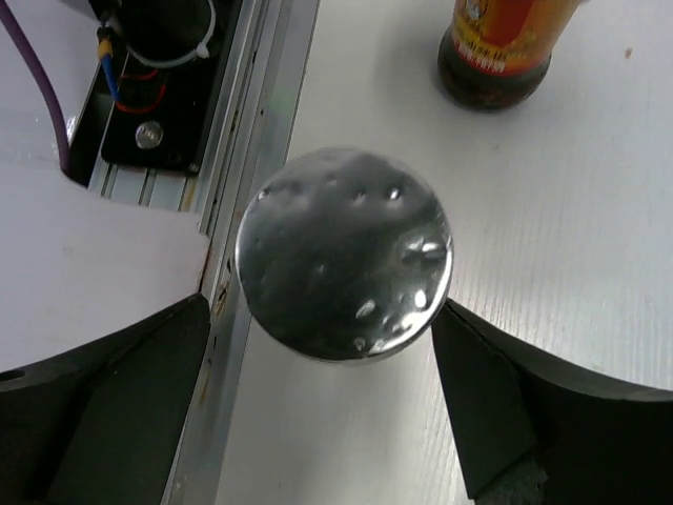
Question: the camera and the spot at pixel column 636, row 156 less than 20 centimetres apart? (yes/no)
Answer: no

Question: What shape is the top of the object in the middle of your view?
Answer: Round, like a disc

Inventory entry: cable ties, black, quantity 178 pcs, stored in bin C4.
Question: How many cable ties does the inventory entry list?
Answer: 178 pcs

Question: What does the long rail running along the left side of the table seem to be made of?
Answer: It seems to be made of metal, probably aluminium.

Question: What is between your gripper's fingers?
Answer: A shiny, dented silver object

